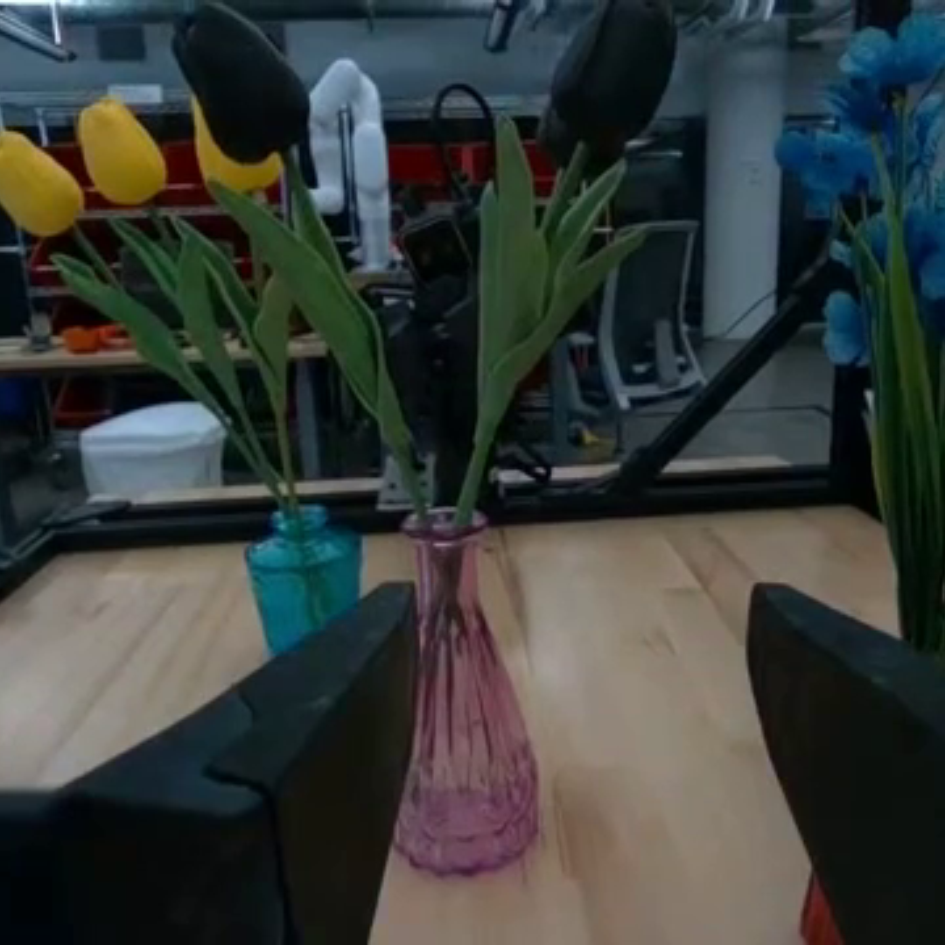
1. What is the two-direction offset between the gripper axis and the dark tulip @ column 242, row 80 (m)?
left 0.095 m / up 0.082 m
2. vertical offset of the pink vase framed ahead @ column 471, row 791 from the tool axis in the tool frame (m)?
down 0.183 m
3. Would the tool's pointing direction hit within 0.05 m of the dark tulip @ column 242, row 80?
no
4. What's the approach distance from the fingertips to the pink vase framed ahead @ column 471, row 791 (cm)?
18.6 cm
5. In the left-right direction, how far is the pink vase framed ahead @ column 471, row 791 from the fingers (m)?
left 0.031 m
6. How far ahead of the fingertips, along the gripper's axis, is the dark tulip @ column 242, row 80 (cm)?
18.6 cm
